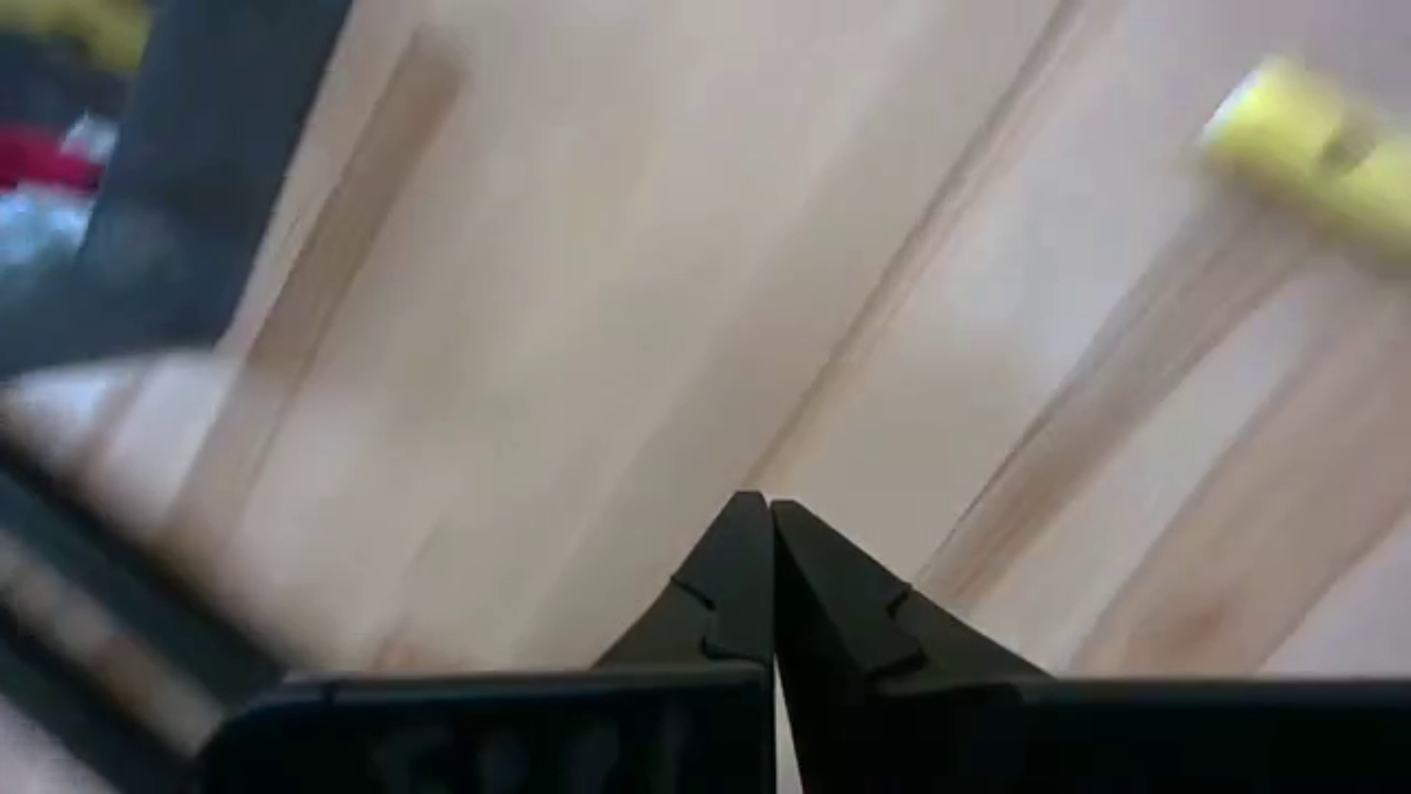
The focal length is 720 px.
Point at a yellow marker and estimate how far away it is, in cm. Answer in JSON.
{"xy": [1301, 135], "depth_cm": 17.1}
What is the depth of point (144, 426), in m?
0.251
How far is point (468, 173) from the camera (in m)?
0.221
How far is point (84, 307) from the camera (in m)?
0.189
